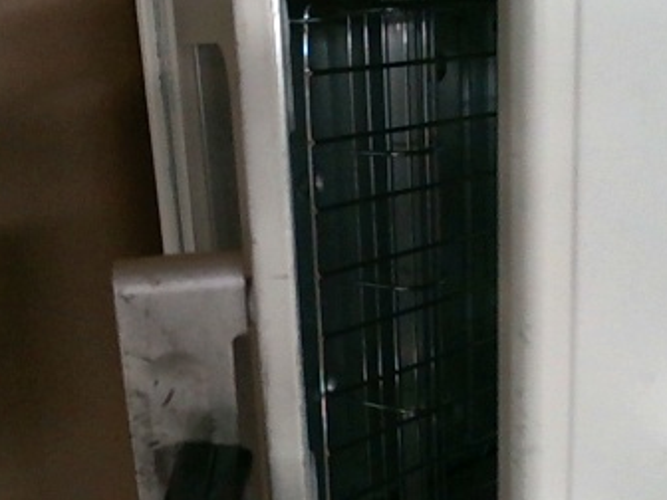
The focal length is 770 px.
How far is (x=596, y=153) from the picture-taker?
6.32 inches

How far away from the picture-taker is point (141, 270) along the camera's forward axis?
148 mm

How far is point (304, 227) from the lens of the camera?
32.3 cm

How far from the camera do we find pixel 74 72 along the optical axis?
293mm

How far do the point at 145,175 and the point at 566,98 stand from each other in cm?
21.0

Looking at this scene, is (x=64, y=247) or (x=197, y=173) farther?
(x=64, y=247)

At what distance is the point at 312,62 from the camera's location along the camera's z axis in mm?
310

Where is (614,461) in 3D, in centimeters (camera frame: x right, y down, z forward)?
(6.6, 5.0, 18.8)

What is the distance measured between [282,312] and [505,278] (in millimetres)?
53

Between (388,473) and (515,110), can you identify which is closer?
(515,110)

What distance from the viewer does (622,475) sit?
191 mm

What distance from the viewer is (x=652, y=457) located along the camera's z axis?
198 millimetres

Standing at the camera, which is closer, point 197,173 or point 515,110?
point 515,110

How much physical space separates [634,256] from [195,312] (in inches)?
3.88

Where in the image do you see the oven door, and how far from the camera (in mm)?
(247, 135), 127 mm

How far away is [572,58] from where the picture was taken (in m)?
0.151

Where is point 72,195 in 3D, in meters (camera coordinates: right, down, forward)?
(-0.106, -0.022, 0.302)

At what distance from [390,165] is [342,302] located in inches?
2.60
